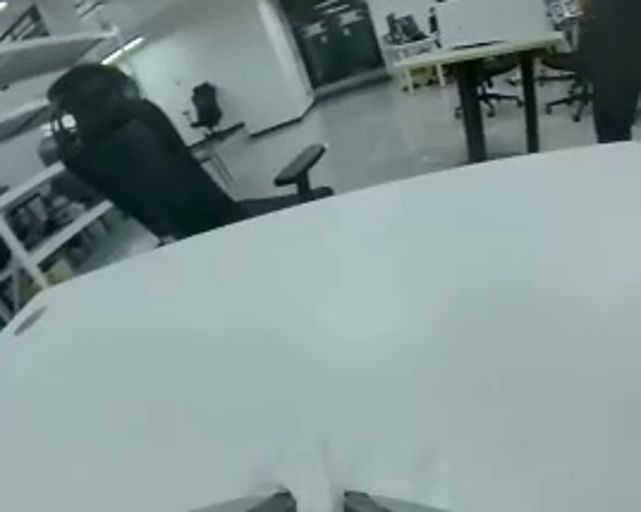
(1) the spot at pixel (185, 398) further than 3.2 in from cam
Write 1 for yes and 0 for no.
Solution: 1
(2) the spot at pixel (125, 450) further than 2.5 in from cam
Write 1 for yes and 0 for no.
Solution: 1
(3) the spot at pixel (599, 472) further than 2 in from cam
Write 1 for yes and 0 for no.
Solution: 1
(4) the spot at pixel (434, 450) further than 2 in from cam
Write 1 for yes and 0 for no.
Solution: 1
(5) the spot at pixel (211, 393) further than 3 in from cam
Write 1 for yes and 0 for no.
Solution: 1
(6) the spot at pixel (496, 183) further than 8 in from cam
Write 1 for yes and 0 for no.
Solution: 1
